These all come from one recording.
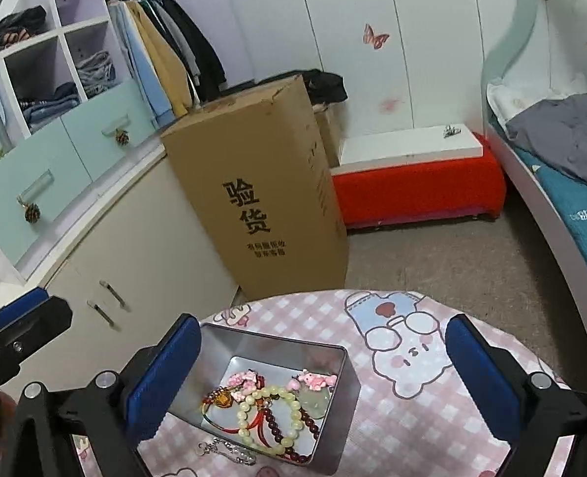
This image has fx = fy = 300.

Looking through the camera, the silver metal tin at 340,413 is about 19.5 cm away.
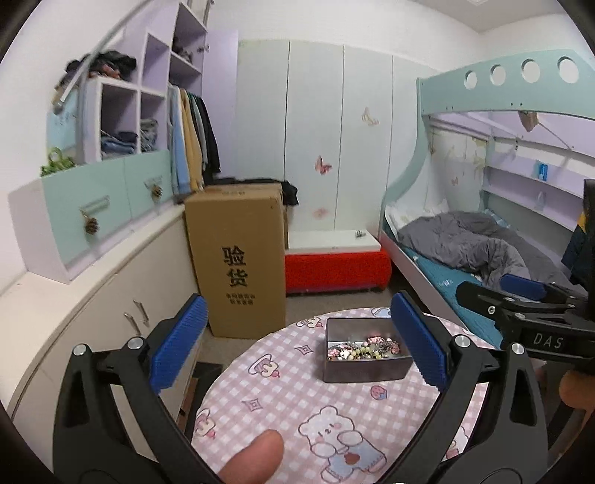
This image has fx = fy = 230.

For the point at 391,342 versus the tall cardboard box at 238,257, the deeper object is the tall cardboard box at 238,257.
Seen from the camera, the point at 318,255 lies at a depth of 146.5 cm.
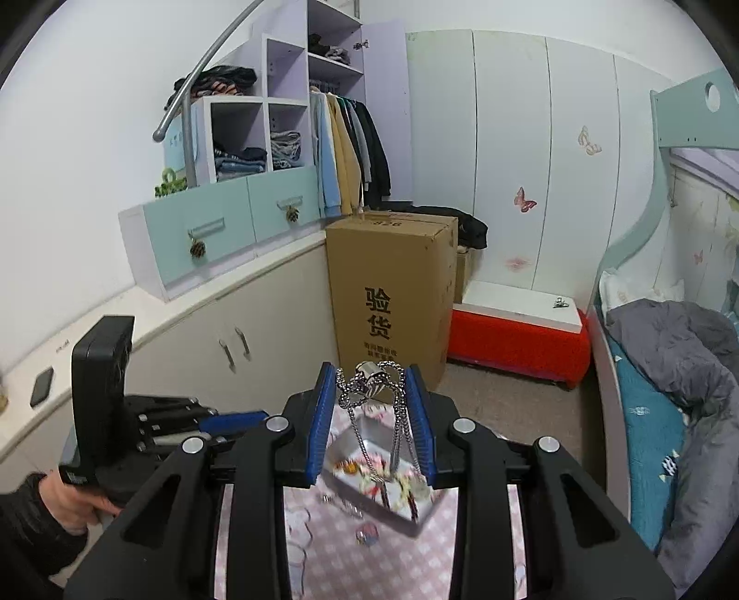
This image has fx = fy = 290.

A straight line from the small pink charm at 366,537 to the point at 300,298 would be 88.6 cm long.
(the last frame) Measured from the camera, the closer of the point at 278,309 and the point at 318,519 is the point at 318,519.
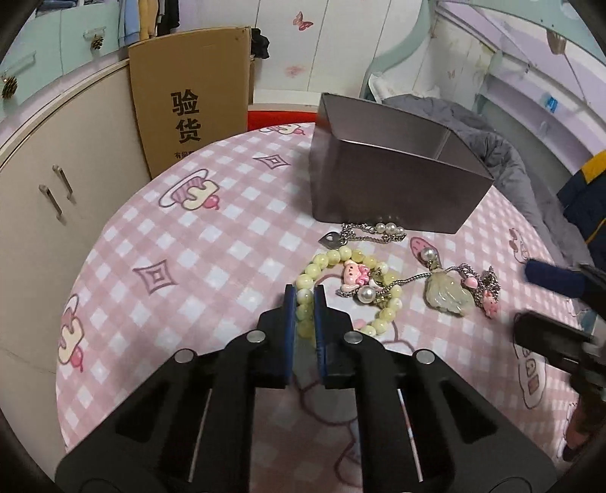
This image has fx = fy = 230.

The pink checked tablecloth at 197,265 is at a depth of 13.4 cm.
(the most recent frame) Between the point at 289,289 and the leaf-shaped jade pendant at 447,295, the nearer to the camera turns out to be the point at 289,289.
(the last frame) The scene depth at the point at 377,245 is 16.6 cm.
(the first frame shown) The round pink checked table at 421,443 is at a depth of 18.4 cm.
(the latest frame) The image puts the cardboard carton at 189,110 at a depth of 69.3 cm.
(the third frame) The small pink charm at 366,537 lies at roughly 24.7 cm from the camera.
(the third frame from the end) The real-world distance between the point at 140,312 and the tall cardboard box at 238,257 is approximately 52.9 cm.
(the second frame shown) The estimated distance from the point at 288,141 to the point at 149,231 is 111.9 cm.
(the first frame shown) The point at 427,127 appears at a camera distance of 134.7 cm.
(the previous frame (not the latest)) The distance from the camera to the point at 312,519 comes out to 26.9 cm.
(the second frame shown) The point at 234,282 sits 108.1 cm from the camera.
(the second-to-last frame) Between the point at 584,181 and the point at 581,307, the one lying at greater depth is the point at 581,307.
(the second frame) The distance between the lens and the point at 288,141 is 152.5 cm.
